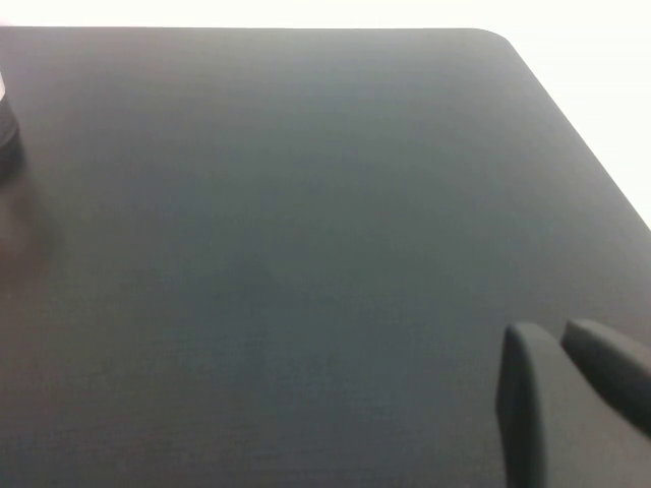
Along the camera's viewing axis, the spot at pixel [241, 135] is 0.416m out.
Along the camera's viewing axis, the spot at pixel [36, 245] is 0.317m out.
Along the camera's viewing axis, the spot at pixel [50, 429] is 0.244m out.
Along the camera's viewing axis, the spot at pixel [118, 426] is 0.248m out.
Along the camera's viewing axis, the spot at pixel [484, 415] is 0.272m out.
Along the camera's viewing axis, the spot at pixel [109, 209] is 0.344m out.
